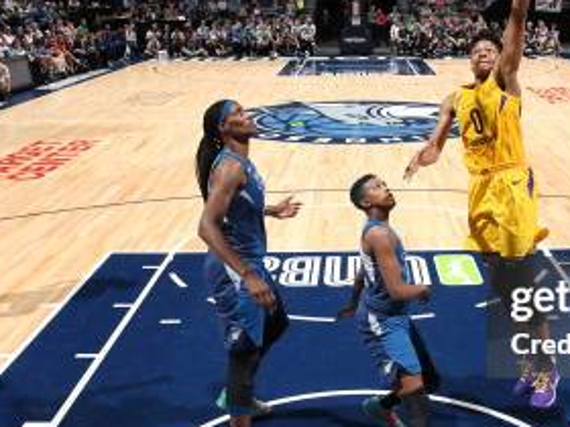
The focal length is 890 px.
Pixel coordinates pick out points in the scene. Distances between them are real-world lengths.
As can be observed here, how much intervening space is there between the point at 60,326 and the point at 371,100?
1300 centimetres

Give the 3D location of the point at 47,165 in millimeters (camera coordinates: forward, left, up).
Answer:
(13405, 3438, 708)

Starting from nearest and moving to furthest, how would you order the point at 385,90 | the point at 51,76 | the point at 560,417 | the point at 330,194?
the point at 560,417 → the point at 330,194 → the point at 385,90 → the point at 51,76

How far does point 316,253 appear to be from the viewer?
8.69 metres

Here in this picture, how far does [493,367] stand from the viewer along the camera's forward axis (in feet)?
19.6

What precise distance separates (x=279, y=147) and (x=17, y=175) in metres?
3.94

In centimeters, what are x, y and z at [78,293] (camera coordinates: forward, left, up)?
(784, 175, -68)

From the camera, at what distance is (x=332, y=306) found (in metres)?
7.29

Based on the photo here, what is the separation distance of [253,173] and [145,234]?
519 cm

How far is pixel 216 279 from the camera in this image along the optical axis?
180 inches

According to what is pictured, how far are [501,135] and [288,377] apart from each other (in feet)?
7.15

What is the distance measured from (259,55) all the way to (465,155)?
86.7 feet

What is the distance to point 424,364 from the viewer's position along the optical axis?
4.71m

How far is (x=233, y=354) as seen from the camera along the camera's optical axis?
459 cm

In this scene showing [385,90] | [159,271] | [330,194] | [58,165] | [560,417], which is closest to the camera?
[560,417]

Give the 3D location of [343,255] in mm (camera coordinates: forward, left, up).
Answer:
(8587, -563, -401)

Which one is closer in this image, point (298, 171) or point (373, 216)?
point (373, 216)

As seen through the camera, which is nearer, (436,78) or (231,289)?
(231,289)

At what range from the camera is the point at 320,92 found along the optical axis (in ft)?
68.0

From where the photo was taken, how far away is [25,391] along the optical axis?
6005 mm

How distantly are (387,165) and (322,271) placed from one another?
4800 millimetres

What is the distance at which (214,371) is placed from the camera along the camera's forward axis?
6.19m

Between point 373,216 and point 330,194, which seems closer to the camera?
point 373,216
